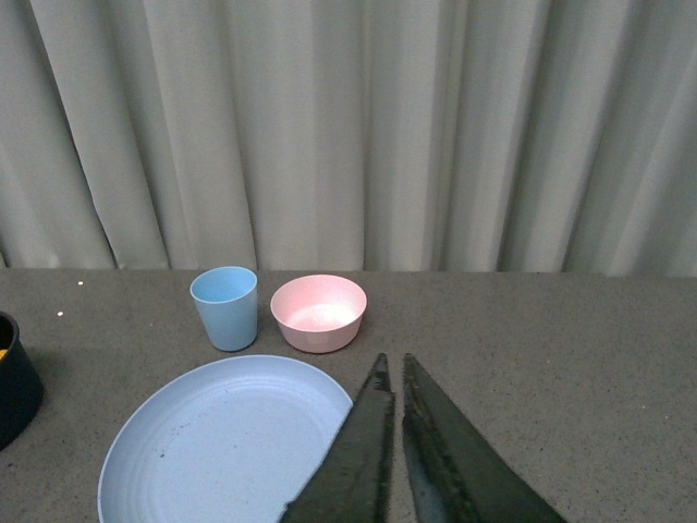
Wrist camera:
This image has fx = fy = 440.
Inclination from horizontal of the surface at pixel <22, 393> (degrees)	86
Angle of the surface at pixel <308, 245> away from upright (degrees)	4
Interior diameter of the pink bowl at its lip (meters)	0.120
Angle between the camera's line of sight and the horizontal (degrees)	30
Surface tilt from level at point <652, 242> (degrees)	87
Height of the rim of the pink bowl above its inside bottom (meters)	0.043
